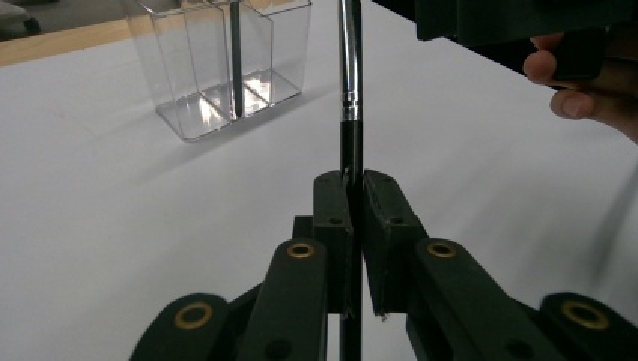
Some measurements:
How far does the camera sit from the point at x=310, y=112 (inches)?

12.0

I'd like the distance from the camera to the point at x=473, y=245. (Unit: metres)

0.226

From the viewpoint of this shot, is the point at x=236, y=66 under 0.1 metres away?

no

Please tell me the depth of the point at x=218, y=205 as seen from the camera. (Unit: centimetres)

22.4

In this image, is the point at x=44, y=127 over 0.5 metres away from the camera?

no

